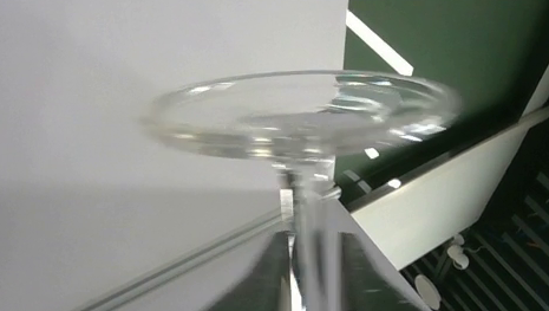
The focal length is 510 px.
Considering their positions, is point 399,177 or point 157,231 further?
point 399,177

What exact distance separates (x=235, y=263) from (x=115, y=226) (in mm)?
269

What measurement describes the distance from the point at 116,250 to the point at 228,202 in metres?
0.227

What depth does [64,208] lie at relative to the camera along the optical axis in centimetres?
81.1

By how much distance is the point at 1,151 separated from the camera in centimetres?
69.0

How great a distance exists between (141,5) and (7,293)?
532 millimetres

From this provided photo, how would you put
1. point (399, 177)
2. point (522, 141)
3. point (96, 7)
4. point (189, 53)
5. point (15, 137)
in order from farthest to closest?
point (522, 141) > point (399, 177) > point (189, 53) > point (15, 137) > point (96, 7)

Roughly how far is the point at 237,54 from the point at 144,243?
405 mm

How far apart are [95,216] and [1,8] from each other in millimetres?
376

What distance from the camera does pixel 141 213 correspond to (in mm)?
914

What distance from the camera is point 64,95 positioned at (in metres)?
0.686

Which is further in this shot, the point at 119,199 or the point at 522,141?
the point at 522,141

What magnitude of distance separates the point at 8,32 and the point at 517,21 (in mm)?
1510

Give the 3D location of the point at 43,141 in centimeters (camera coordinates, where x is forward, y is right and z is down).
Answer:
(71.4, -30.6, -1.8)

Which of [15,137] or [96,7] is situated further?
[15,137]

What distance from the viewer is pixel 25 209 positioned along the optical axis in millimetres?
772

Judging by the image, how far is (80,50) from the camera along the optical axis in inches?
25.95

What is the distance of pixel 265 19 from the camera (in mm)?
784

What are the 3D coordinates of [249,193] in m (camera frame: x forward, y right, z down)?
(1.054, -0.048, 0.079)

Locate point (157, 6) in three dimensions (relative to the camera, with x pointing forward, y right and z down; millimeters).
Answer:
(676, -146, -188)

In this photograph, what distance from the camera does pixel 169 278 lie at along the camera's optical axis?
1.033 meters

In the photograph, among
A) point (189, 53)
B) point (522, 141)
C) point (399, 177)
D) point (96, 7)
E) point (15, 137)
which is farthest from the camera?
point (522, 141)

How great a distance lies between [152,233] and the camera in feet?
3.169
